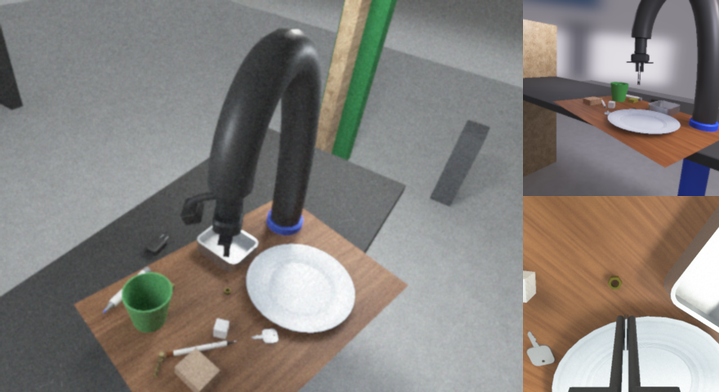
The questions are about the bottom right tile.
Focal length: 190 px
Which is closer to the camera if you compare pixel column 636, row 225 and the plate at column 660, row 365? pixel column 636, row 225
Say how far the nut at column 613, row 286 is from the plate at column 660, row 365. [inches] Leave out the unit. 4.9
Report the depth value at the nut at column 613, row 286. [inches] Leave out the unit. 8.0
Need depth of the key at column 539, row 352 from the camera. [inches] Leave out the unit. 9.3
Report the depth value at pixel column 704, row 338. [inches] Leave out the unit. 8.7
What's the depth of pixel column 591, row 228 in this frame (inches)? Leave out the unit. 7.3
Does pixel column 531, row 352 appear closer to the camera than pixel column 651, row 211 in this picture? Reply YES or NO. NO.
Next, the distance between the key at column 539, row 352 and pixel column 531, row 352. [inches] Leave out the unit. 0.4
